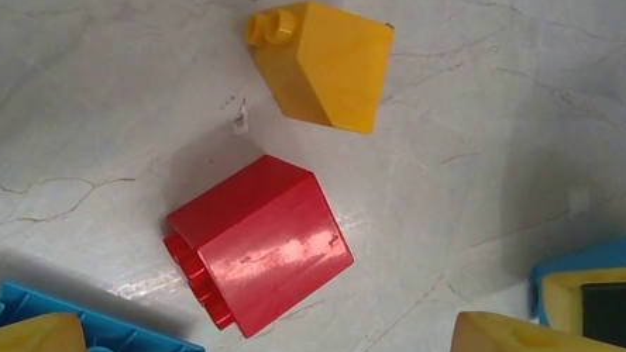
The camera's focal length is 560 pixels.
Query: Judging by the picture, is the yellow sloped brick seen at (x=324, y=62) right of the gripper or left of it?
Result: Right
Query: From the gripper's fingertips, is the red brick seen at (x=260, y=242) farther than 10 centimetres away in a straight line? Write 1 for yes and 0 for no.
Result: 0
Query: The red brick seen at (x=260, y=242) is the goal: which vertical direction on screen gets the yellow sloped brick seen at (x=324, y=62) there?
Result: Down
